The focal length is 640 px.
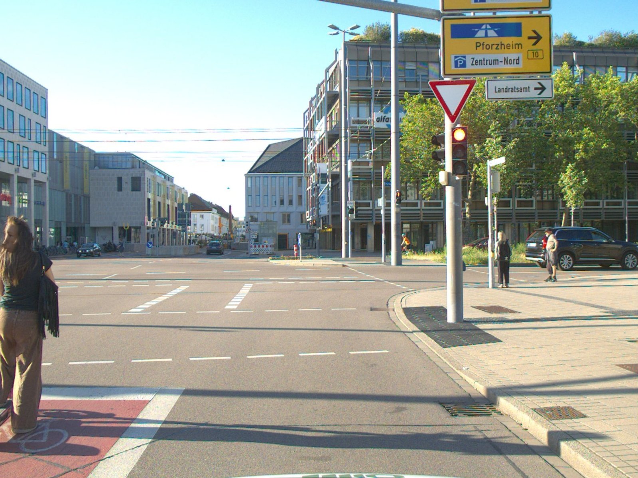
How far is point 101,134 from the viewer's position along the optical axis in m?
33.2

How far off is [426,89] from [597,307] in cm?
550

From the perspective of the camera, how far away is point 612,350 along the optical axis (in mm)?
8070

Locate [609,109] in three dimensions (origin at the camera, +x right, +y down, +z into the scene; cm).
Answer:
(2644, -1127, 5851)

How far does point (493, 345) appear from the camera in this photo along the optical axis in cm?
877

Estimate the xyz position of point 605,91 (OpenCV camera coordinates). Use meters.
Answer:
(25.08, -12.33, 56.21)

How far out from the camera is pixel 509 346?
8658 mm

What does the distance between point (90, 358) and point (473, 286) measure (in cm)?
1316

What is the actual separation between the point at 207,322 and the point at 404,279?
38.6 feet

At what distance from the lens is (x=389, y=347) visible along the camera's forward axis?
8813 mm

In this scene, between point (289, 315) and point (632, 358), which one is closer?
point (632, 358)

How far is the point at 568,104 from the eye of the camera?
5701cm

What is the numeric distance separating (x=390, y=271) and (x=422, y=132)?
1451 inches

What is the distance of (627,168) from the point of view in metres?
70.4

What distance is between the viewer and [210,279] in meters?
22.0

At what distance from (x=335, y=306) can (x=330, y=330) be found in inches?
136

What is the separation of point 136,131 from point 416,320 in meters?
25.1

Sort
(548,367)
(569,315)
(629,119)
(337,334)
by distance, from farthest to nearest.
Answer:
(629,119), (569,315), (337,334), (548,367)

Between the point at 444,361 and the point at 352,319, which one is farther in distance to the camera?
the point at 352,319

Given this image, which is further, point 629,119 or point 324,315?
point 629,119

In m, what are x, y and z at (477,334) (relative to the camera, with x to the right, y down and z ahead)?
(2.41, 1.38, 9.80)

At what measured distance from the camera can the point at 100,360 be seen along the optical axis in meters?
7.89

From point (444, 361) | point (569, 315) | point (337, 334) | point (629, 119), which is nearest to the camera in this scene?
point (444, 361)
